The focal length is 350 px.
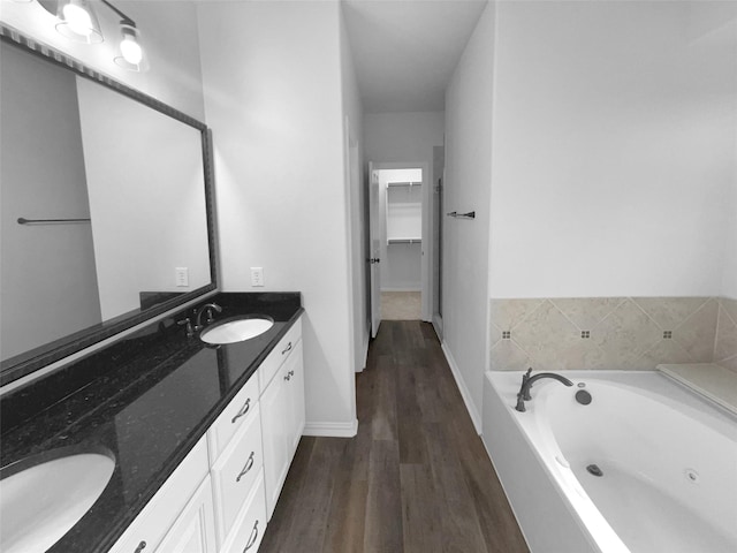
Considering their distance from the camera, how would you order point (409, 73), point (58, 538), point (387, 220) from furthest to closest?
point (387, 220) > point (409, 73) > point (58, 538)

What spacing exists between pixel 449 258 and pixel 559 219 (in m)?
1.46

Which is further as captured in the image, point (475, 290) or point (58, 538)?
point (475, 290)

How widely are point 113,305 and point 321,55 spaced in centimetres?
168

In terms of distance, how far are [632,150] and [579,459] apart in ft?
5.74

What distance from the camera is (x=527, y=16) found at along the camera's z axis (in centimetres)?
194

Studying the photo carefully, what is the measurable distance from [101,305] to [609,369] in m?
2.69

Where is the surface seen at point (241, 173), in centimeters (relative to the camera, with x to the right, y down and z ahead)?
(-77, -62, 213)

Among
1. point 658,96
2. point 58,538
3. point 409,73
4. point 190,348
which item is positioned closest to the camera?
point 58,538

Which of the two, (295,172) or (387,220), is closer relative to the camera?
(295,172)

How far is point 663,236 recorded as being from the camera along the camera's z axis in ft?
6.80

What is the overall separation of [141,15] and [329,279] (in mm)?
1539

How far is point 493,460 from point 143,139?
2484 millimetres

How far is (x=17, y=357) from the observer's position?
103 cm

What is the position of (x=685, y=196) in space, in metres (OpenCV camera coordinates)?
(1.83, -0.46, 2.04)

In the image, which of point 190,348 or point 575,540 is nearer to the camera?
point 575,540

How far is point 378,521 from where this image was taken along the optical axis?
1687 mm

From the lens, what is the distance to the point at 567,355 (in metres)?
2.20

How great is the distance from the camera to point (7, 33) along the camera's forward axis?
1.00 m

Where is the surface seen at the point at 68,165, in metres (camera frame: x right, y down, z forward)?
(-1.02, -0.38, 1.21)

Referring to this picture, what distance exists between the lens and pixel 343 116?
218 cm

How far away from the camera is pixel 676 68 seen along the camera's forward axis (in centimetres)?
197

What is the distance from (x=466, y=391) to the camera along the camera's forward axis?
275 cm
